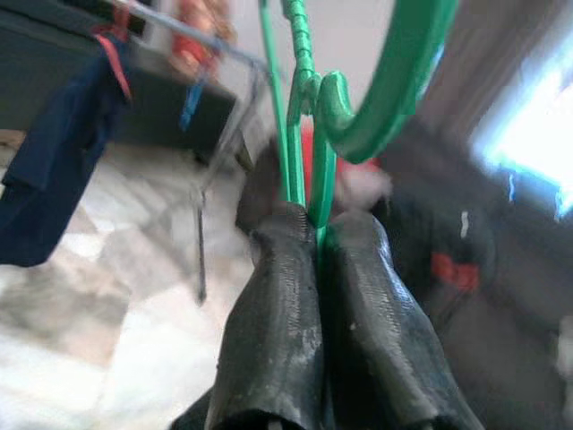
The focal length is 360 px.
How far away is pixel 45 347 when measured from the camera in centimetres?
86.5

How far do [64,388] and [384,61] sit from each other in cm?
102.4

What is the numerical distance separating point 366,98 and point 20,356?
105.1 cm

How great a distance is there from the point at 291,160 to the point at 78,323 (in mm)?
1035

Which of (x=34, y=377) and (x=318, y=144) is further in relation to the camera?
(x=34, y=377)

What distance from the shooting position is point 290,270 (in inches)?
2.65

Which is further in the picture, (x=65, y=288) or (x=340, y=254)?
(x=65, y=288)

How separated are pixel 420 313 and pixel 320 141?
44 millimetres

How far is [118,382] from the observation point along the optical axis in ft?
2.90

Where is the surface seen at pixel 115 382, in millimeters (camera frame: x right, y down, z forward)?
(-417, 403, 882)

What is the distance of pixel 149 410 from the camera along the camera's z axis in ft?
2.86

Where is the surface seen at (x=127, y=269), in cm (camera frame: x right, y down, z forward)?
(-51.4, 16.7, 116.8)

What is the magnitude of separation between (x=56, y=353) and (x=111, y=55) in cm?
69.8

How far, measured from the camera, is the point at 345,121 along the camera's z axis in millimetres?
72

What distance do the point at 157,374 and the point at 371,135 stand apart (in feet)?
3.39

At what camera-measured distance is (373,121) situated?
2.64 inches

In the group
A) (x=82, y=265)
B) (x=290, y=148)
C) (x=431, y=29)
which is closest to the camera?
(x=431, y=29)

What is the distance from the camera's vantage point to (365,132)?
68 mm

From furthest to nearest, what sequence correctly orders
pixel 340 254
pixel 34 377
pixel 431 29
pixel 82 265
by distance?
pixel 82 265 > pixel 34 377 > pixel 340 254 > pixel 431 29

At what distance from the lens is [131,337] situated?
38.82 inches

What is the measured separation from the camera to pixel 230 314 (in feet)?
0.22

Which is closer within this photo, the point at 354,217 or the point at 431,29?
the point at 431,29

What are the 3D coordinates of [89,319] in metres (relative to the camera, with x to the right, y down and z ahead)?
(-0.528, 0.273, 0.968)
